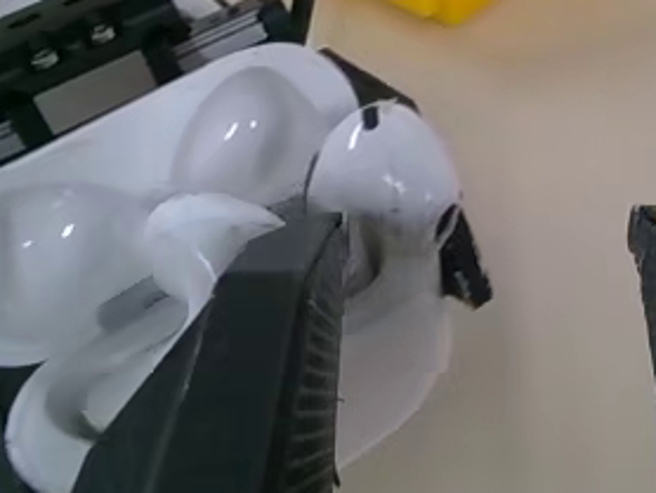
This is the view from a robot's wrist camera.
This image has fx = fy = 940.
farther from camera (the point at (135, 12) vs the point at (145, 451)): point at (135, 12)
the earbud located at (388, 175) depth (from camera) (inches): 4.5
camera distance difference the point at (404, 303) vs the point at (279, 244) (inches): 1.1
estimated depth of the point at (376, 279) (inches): 4.7
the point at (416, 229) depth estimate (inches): 4.5
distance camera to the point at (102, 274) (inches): 4.7
